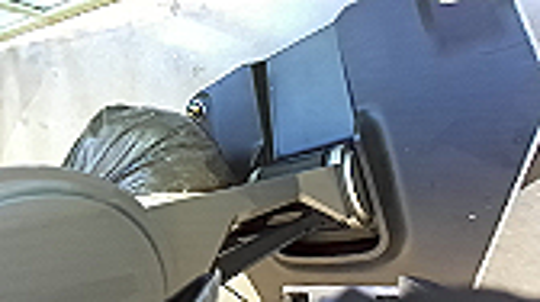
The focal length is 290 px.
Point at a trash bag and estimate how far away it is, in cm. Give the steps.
Pixel: (143, 146)
Edges: (72, 151), (216, 151)
Size in pixels = 216 − 72 = 144 px
Actual size ≈ 20.9 cm
Depth = focal length × actual size / size in pixels = 290 × 20.9 / 144 = 42.1 cm
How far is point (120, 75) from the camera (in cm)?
135.9
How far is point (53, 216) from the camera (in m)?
0.129
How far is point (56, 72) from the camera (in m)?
1.761
